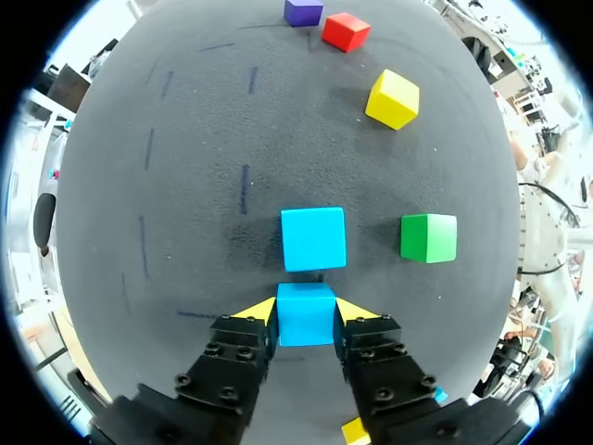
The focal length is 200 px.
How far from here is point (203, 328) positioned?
0.114 metres

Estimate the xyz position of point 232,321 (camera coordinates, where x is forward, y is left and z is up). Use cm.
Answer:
(7.6, 3.3, -4.3)

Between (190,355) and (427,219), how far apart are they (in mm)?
199

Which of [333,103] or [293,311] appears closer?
[293,311]

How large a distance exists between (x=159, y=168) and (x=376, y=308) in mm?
191

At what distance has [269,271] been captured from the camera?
4.70 inches

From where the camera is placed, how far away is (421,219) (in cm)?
10.5

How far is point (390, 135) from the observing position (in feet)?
0.422

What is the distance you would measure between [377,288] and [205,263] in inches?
4.72

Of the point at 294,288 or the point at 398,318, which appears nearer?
the point at 294,288

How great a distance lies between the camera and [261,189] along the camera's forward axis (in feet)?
0.389

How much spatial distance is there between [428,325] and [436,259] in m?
0.084

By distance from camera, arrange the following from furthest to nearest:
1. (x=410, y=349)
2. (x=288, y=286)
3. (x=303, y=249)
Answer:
1. (x=410, y=349)
2. (x=288, y=286)
3. (x=303, y=249)

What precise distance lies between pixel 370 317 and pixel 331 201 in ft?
0.244

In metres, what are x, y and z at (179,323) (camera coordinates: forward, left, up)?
(0.111, 0.096, -0.073)

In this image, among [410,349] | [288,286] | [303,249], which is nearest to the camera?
[303,249]

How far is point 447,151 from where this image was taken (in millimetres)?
136

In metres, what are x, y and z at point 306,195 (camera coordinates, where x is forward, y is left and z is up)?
(0.122, 0.000, 0.020)

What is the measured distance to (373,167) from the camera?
0.127 metres

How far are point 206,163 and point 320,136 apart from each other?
3.12 inches

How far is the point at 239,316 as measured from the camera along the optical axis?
0.268 ft

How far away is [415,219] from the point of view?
4.39 inches

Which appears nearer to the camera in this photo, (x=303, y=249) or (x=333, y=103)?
(x=303, y=249)
